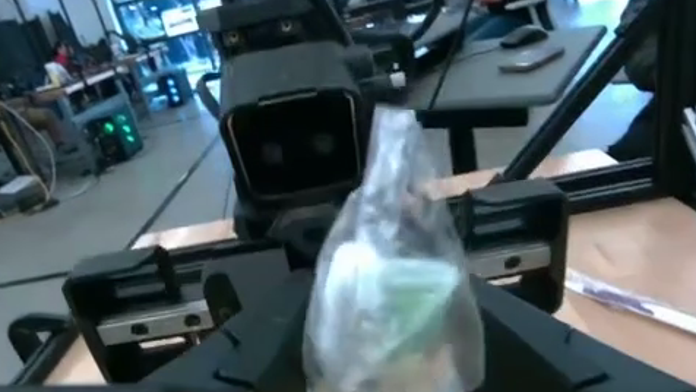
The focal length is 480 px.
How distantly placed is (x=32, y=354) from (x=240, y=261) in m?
0.53

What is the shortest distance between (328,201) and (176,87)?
5536 millimetres

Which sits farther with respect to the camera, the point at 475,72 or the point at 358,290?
the point at 475,72

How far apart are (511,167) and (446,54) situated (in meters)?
0.64

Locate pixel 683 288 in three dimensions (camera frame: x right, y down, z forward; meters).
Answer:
(0.294, 0.082, 0.420)

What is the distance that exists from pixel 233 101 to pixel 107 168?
477.5cm

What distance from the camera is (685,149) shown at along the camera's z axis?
20.90 inches

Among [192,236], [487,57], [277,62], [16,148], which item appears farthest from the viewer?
[16,148]

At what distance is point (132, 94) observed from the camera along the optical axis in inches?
200.91

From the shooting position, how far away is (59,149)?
4.19 meters

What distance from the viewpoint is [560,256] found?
17.6cm

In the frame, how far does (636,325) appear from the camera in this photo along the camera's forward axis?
39.2 centimetres

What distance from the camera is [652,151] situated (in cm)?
55.7

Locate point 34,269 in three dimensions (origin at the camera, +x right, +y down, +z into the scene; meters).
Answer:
(-1.872, 0.440, 2.735)

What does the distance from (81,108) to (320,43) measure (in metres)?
5.02

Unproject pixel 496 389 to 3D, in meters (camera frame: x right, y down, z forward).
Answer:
(0.025, 0.033, 0.081)

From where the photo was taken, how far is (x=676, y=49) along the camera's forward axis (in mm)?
490

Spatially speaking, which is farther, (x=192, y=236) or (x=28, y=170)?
(x=28, y=170)

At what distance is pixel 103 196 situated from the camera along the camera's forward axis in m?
3.69

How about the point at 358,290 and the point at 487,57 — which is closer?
the point at 358,290

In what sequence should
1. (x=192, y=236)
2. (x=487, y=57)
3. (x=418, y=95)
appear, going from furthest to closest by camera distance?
(x=487, y=57) > (x=418, y=95) > (x=192, y=236)

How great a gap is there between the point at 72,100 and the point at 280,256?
16.638 feet

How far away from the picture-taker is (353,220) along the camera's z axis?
87 millimetres
